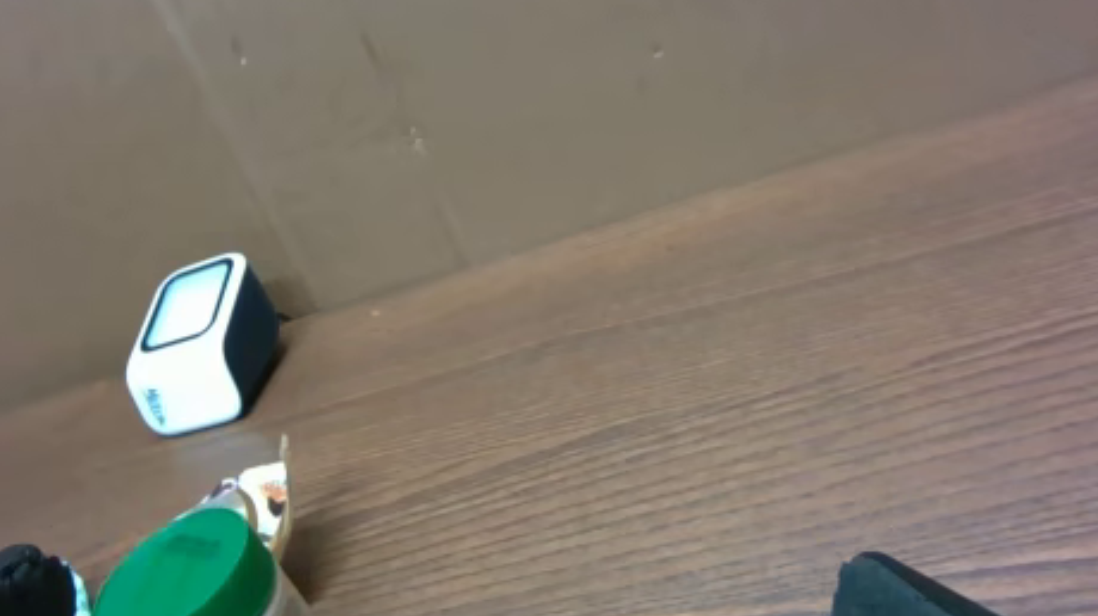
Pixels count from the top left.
Q: Does a 6 centimetres opening suffice to grasp the white barcode scanner across its width? Return JSON.
A: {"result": false}
Q: Estimate depth: the white barcode scanner. Report lengths in centimetres. Return JSON.
A: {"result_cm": 55.9}
